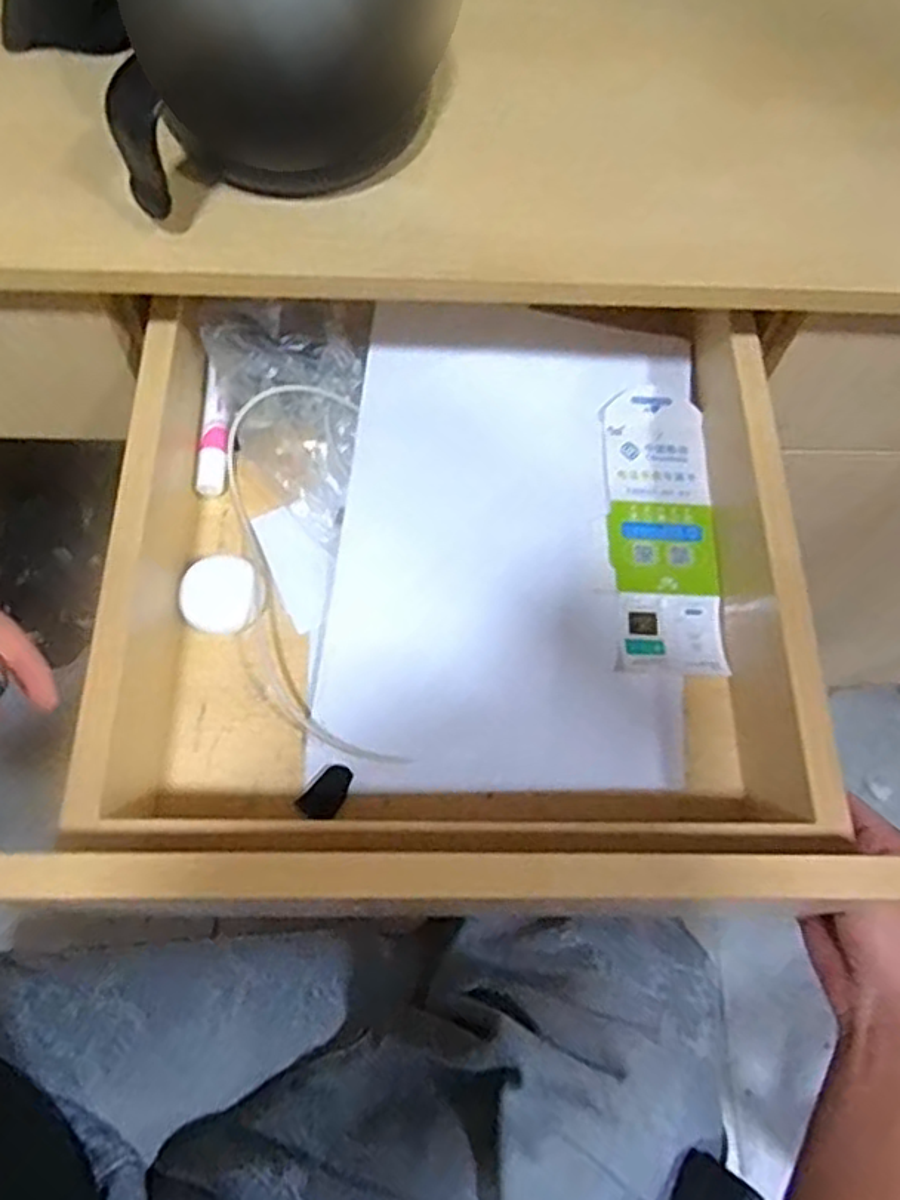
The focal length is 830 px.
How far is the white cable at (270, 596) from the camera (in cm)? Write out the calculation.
Endpoints: (284, 384), (330, 748)
True span ~ 21.4 cm
Span in the image = sqrt((330 - 284)**2 + (748 - 384)**2) = 367 px
Distance from the camera = focal length * true span / span in the image = 830 * 21.4 / 367 = 48.4 cm
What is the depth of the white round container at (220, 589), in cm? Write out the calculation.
Endpoints: (177, 594), (263, 594)
True span ~ 5.0 cm
Span in the image = 263 - 177 = 86 px
Distance from the camera = focal length * true span / span in the image = 830 * 5.0 / 86 = 48.3 cm
